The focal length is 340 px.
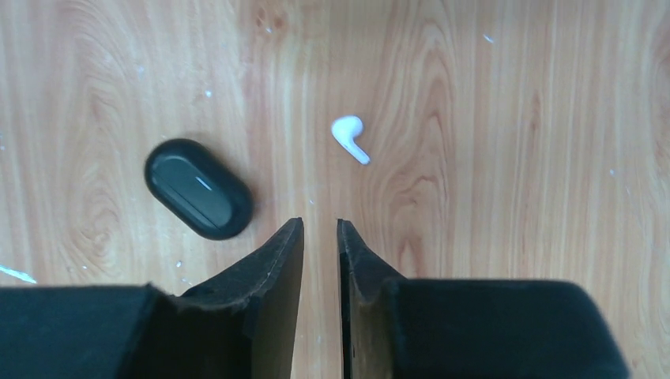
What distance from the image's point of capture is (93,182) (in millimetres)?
201

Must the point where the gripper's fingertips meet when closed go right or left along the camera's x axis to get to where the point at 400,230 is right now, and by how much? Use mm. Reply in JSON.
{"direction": "right", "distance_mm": 51}

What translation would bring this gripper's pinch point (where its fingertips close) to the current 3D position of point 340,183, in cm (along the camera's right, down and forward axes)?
(1.2, -2.1, 6.5)

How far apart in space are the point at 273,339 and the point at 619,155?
10.28 inches

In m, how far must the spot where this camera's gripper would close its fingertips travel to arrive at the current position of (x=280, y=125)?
0.084

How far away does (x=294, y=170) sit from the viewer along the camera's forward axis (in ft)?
0.692

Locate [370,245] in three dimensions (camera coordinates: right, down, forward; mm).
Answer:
(26, 38, 222)

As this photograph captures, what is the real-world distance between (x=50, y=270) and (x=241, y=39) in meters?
0.183

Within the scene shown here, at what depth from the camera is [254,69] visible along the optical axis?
0.200 meters

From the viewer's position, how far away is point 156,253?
210 mm

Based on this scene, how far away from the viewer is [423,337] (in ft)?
0.104

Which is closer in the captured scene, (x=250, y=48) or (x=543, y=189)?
(x=250, y=48)

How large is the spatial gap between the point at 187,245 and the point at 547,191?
239 millimetres

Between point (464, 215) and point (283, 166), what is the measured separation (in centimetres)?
12.3

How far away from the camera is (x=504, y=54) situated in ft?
0.697

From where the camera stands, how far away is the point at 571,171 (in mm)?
227

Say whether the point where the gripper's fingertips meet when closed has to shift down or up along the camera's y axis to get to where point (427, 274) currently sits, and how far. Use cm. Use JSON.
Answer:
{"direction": "down", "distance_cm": 4.1}

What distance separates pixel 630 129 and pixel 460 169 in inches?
4.79

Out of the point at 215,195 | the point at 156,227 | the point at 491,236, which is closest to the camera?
the point at 215,195

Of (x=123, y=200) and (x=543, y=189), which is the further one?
(x=543, y=189)

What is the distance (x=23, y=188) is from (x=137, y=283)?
0.280 ft

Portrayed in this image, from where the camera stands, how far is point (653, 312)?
0.248 meters

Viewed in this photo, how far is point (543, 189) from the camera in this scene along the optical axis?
0.746ft

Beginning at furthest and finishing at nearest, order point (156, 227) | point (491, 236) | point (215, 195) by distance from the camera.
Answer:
point (491, 236) > point (156, 227) > point (215, 195)

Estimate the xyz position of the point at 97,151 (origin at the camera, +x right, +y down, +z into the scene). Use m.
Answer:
(-0.139, -0.021, 0.199)

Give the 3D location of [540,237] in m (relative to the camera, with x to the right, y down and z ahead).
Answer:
(0.144, 0.034, 0.232)

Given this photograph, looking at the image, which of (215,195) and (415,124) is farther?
(415,124)
